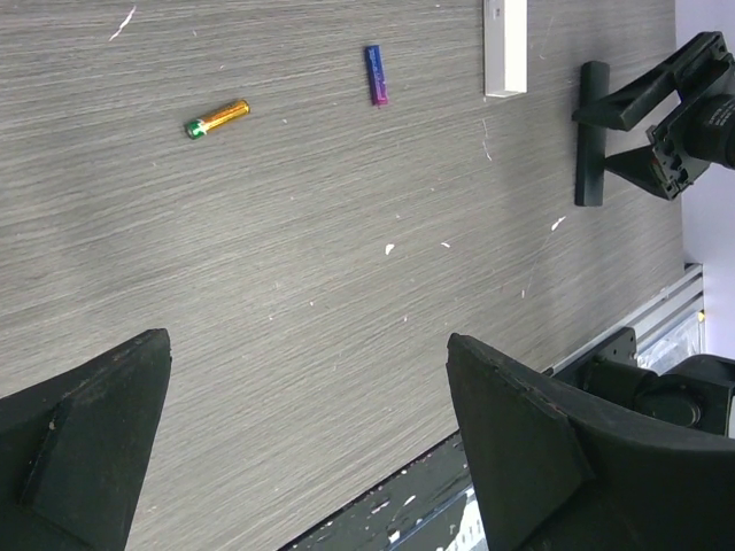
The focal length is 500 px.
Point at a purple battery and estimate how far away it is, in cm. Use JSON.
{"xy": [374, 62], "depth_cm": 37.0}
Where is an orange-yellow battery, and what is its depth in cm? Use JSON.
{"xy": [202, 125], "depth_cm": 30.5}
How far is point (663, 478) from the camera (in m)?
0.06
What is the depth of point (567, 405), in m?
0.09
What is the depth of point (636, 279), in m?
0.62
